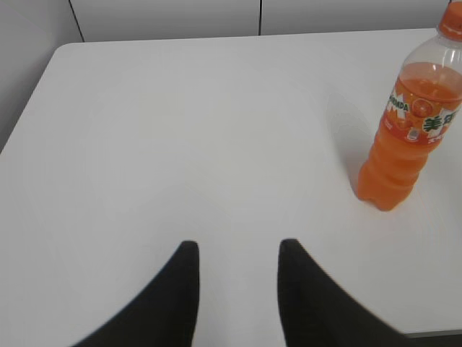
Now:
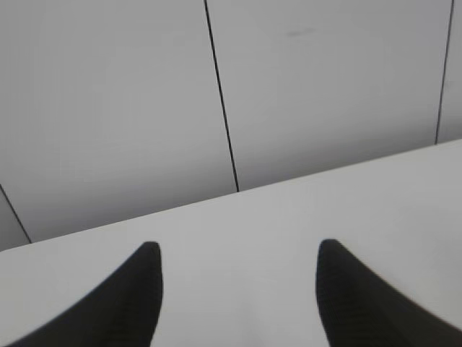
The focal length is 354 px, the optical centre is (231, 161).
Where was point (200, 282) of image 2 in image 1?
[227, 91]
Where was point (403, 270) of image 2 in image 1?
[372, 107]
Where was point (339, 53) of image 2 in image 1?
out of view
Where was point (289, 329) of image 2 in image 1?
[282, 125]
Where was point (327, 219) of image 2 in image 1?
[331, 68]
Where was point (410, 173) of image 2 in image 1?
[409, 48]
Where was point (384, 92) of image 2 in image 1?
out of view
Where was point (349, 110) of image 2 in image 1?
out of view
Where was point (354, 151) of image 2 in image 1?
[374, 25]
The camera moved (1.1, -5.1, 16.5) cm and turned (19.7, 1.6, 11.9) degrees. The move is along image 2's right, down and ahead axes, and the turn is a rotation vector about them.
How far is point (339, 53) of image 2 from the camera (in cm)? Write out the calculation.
Same point in image 1: out of view, so can't triangulate
Depth ~ 61.9 cm
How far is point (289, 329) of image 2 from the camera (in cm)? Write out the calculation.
Same point in image 1: (282, 125)
Lens distortion: small
With the camera's turn undone = (282, 125) rotated by (-19.7, -1.6, -11.9) degrees = (277, 239)
Parallax in y = 239 - 329 = -90 px
Pixels from centre = 239 - 161 = 78 px
Depth = (focal length * move down - pixels from centre * move ahead) / parallax = (354 * (-5.1) - 78 * 16.5) / (-90) = (-1805.4 - 1287) / (-90) = -3092.4 / (-90) = 34.4 cm
